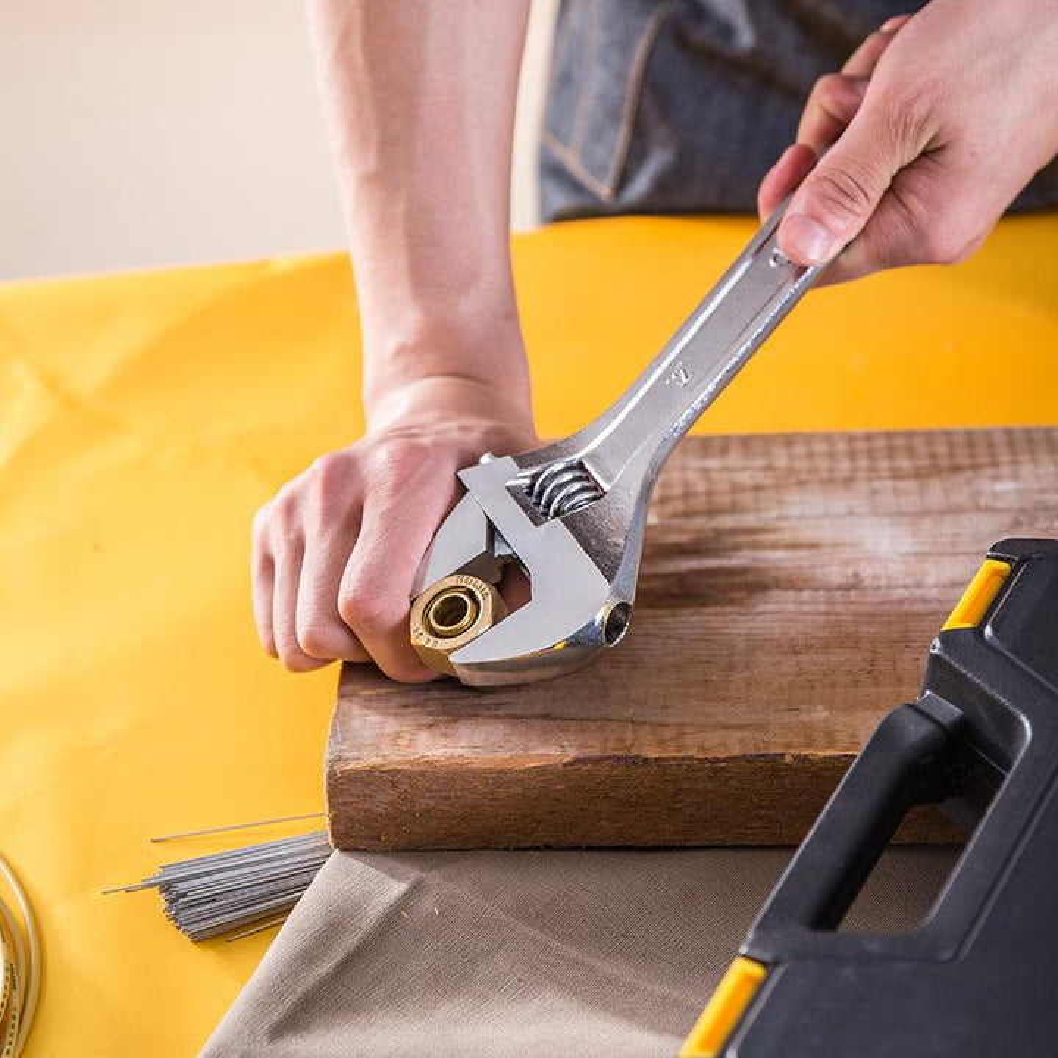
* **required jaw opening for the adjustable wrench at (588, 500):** 7 centimetres.
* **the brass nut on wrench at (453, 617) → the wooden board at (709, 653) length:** 11 centimetres.
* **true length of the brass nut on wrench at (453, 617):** 4 centimetres.
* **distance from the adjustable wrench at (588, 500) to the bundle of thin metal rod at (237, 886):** 22 centimetres.
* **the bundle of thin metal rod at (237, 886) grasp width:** 3 centimetres.
